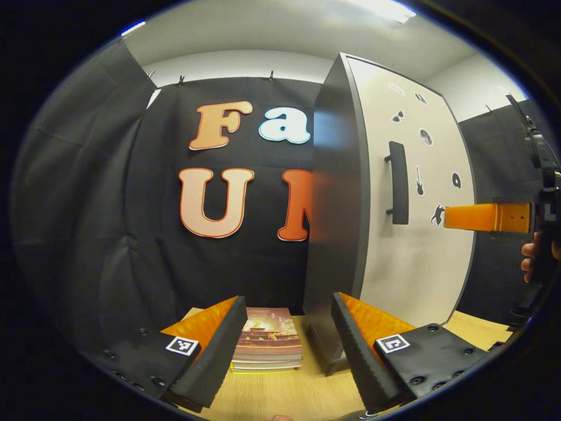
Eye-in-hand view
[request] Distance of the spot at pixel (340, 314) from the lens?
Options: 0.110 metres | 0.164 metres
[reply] 0.110 metres
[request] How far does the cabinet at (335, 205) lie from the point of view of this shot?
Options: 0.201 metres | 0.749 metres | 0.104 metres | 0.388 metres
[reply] 0.388 metres
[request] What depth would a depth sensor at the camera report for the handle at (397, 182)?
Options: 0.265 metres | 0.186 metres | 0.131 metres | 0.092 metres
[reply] 0.265 metres
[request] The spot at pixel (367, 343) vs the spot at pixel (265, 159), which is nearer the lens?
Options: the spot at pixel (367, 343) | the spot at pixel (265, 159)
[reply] the spot at pixel (367, 343)
